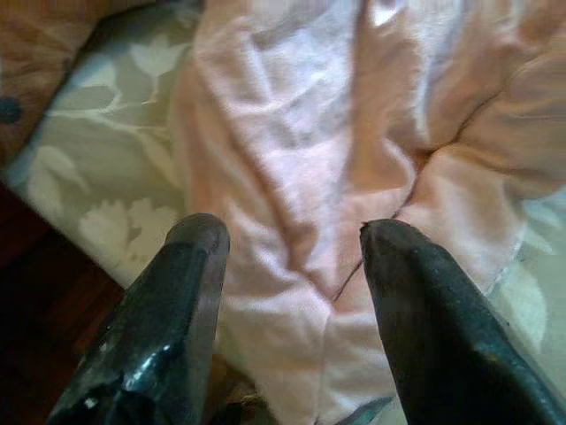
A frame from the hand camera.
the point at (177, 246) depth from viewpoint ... 7.5 centimeters
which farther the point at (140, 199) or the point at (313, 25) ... the point at (140, 199)
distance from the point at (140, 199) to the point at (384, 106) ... 12.2 centimeters
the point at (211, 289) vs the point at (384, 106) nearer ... the point at (211, 289)
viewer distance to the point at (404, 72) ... 13.6 centimeters
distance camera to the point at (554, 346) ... 13.9 centimeters
